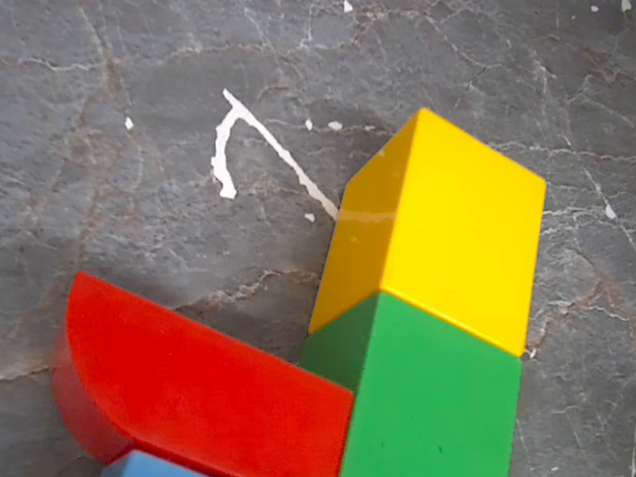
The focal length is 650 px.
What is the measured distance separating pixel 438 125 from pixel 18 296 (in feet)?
0.28

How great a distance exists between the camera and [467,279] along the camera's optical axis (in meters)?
0.12

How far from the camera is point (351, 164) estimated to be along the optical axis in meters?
0.16

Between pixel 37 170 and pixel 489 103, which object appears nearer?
pixel 37 170

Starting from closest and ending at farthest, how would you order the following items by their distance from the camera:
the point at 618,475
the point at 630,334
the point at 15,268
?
the point at 15,268, the point at 618,475, the point at 630,334

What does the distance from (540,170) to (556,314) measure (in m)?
0.04

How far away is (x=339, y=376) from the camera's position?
115 mm

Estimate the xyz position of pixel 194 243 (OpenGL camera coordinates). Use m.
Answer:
(-0.026, -0.002, -0.137)

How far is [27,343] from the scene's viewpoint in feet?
0.38

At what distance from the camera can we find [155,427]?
0.292ft

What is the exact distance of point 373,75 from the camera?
0.18 m

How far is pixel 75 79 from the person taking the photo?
139 millimetres

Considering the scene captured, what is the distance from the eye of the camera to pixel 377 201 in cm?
13.4

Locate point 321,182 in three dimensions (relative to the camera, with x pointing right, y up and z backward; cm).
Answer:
(0.0, 1.1, -15.7)

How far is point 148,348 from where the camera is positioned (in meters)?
0.09

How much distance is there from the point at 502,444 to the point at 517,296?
0.03 meters

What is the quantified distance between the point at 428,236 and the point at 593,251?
0.288 feet

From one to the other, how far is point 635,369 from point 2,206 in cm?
16.3

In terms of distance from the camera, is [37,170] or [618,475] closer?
[37,170]

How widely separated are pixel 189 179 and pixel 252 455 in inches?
2.60

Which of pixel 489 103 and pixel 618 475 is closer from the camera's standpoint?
pixel 618 475

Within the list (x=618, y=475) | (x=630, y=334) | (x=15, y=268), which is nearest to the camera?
(x=15, y=268)

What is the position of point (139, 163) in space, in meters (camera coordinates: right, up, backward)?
(-0.038, 0.014, -0.138)
